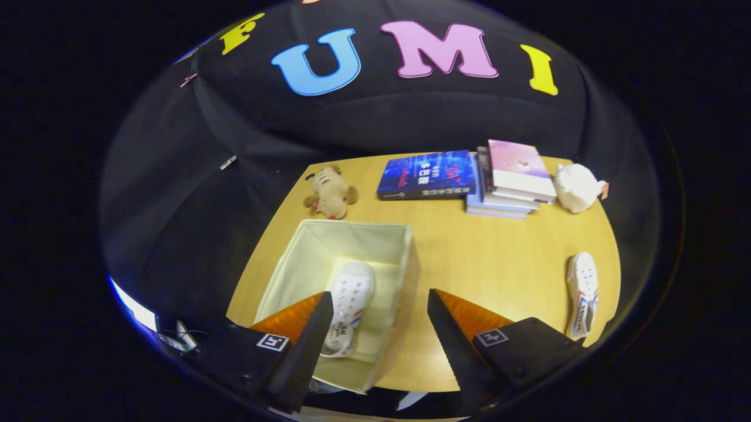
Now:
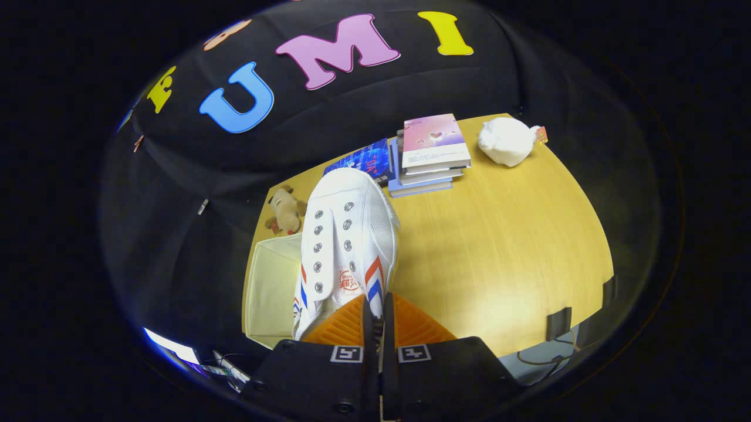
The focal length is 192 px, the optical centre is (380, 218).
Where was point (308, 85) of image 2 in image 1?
[401, 71]
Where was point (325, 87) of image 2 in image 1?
[418, 79]
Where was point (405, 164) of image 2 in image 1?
[496, 183]
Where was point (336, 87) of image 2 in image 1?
[427, 82]
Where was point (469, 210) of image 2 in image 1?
[537, 245]
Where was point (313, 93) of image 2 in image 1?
[402, 80]
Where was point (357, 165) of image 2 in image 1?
[434, 168]
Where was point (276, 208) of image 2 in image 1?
[321, 187]
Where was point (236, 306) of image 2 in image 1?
[224, 281]
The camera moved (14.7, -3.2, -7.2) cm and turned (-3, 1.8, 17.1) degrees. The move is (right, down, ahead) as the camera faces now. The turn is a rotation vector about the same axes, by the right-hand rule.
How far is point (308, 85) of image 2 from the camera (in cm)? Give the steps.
Match in image 1: (401, 71)
Lens distortion: too large to triangulate
Depth: about 48.3 cm
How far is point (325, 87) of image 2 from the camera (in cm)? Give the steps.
Match in image 1: (418, 79)
Lens distortion: too large to triangulate
Depth: about 50.3 cm
